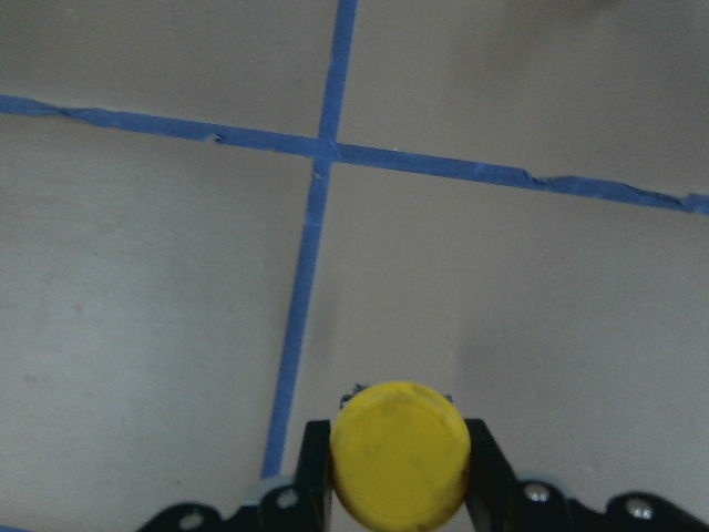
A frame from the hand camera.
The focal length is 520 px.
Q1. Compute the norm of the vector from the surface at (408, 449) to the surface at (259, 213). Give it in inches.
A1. 6.8 inches

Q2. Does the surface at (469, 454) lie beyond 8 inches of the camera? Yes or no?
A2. no

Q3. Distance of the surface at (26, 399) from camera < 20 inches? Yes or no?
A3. yes

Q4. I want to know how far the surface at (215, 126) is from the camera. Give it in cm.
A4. 27.6 centimeters

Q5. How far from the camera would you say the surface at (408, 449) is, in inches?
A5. 5.3 inches

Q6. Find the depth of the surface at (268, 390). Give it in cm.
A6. 27.8 centimeters

